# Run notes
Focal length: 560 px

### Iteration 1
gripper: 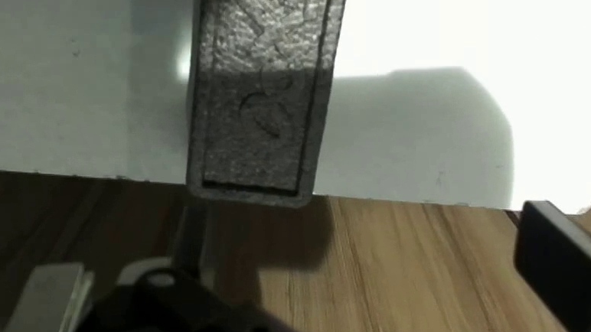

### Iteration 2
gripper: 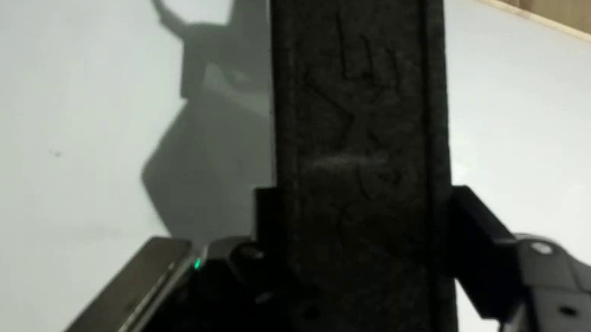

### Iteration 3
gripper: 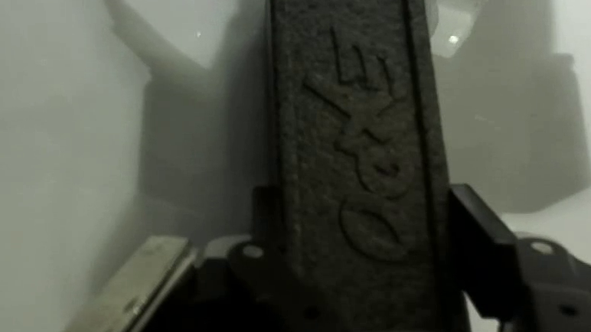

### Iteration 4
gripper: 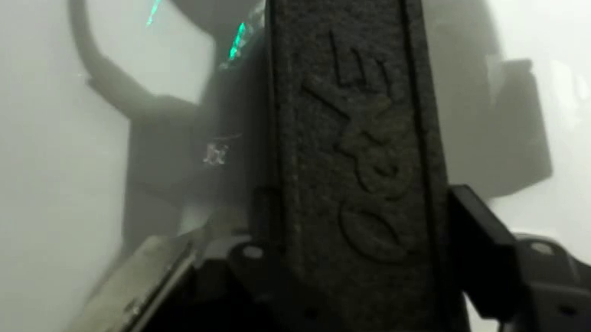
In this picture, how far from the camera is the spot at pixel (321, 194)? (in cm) 15.1 cm
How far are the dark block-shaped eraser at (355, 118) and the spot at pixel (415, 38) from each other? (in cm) 3.3 cm
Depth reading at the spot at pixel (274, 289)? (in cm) 10.4 cm
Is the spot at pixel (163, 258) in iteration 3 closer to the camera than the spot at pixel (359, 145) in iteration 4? yes
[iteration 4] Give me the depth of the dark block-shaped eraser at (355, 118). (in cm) 15.9 cm
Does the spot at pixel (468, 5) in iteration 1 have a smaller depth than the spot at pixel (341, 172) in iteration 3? no
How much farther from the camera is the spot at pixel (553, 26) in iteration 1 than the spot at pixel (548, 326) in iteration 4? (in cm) 12.7 cm
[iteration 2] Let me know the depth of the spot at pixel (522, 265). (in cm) 12.1 cm
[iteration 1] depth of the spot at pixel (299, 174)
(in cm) 22.5 cm
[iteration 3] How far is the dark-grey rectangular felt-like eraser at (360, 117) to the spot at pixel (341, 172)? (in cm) 1.7 cm
